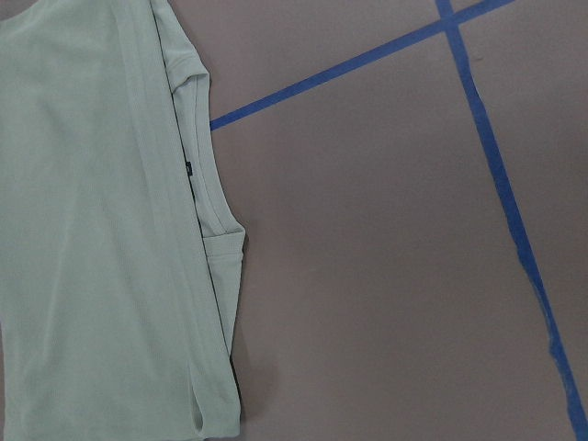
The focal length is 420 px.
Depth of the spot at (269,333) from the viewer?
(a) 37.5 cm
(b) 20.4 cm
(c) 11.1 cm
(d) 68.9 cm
a
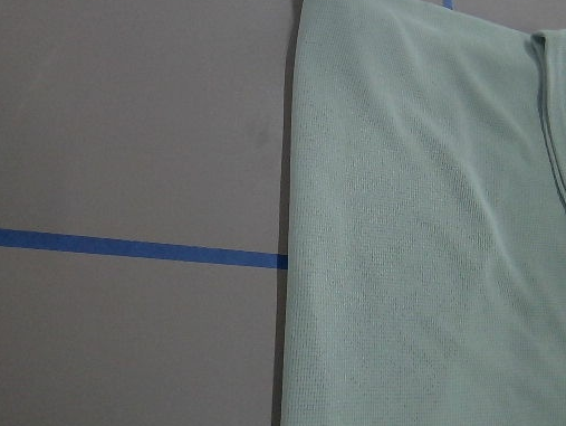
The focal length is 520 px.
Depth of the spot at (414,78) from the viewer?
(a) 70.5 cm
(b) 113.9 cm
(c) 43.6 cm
c
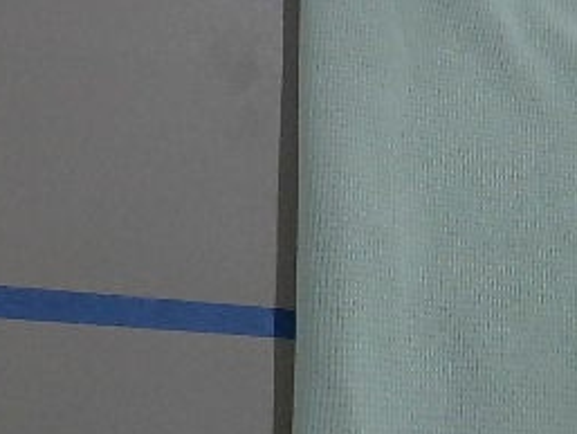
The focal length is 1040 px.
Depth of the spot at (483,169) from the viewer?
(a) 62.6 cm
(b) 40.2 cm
b
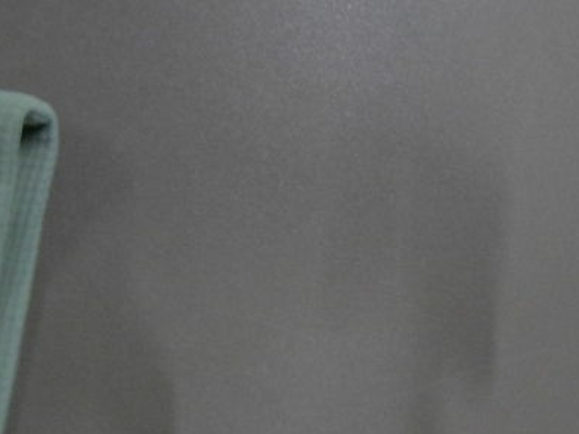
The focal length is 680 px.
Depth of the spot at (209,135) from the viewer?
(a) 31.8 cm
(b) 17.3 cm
b
